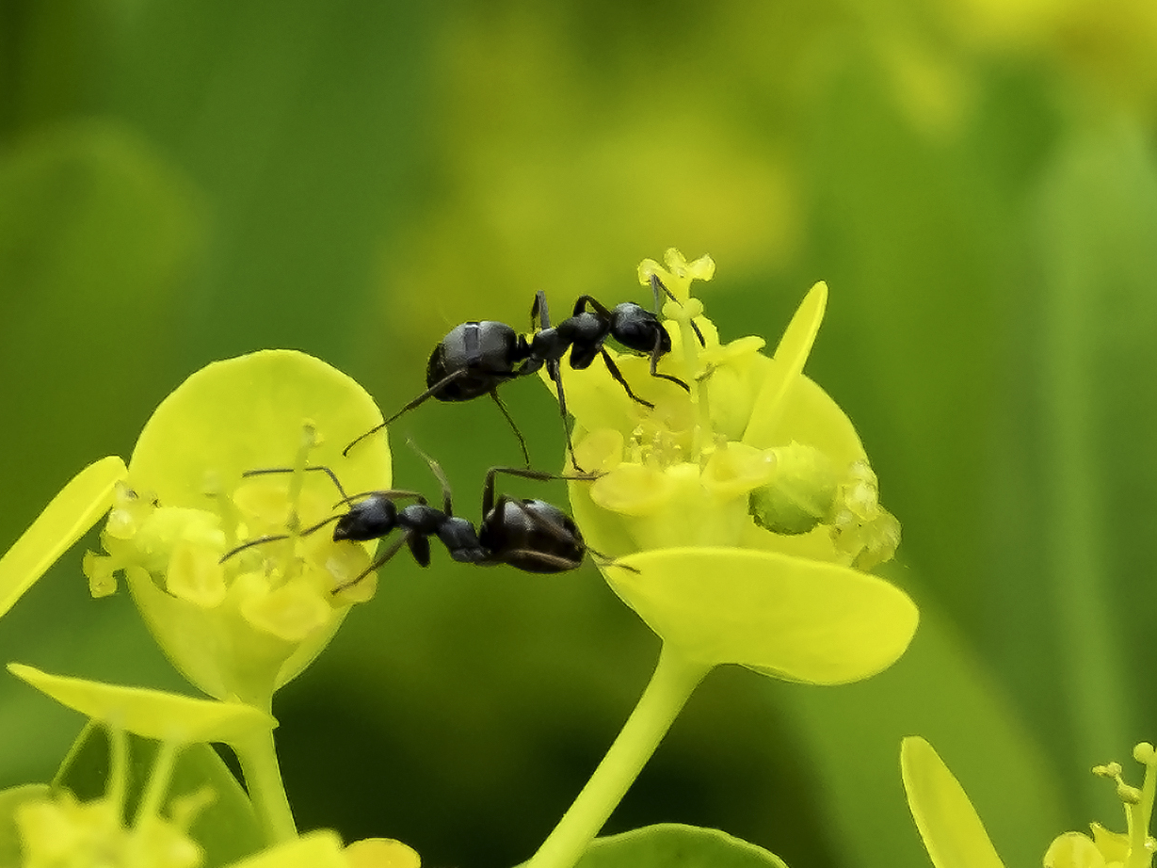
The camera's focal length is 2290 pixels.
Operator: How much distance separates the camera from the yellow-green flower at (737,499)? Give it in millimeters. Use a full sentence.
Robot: The distance between the lens and the yellow-green flower at (737,499) is 58 millimeters.
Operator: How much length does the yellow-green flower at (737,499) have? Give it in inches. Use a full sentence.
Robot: At its longest, the yellow-green flower at (737,499) measures roughly 0.5 inches.
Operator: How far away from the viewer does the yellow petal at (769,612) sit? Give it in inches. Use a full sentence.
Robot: The depth of the yellow petal at (769,612) is 2.1 inches.
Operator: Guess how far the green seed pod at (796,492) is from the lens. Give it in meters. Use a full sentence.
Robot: Looking through the camera, the green seed pod at (796,492) is about 0.058 meters away.
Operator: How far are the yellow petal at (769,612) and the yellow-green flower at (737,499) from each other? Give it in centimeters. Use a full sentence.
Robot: The Euclidean distance from the yellow petal at (769,612) to the yellow-green flower at (737,499) measures 0.5 centimeters.
